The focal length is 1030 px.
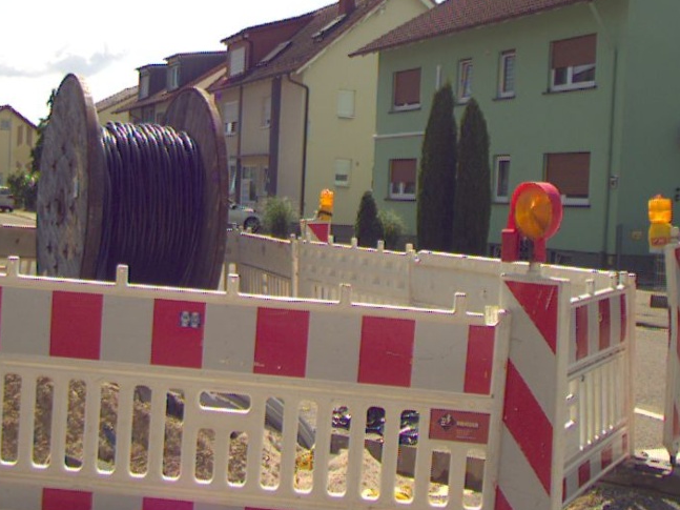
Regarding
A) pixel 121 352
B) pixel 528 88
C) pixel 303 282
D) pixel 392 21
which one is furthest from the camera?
pixel 392 21

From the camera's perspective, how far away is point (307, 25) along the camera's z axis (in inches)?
1785

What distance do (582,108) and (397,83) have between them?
916cm

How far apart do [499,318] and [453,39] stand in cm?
2734

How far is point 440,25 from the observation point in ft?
97.5

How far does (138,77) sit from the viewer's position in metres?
63.8

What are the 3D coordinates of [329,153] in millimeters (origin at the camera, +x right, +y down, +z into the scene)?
(-532, -3964, 42105)

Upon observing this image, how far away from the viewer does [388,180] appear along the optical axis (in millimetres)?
34341

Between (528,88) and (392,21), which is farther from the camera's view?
(392,21)

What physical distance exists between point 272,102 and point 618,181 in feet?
69.2

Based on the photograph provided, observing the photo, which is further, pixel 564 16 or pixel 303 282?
pixel 564 16

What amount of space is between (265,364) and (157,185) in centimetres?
565

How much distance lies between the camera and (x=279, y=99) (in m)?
42.8

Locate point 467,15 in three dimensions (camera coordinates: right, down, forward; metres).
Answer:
(3.34, -6.23, 28.44)

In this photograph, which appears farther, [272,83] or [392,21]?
[272,83]

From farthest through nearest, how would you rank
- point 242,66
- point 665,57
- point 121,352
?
point 242,66
point 665,57
point 121,352

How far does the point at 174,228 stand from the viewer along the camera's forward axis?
9.35m

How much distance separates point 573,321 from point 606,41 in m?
20.7

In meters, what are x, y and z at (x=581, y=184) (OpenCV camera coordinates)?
(5.66, -1.63, 25.50)

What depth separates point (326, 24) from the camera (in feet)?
138

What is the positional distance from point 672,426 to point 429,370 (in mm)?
3498

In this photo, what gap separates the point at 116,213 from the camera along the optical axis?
9.23 metres

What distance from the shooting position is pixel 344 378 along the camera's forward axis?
410 centimetres
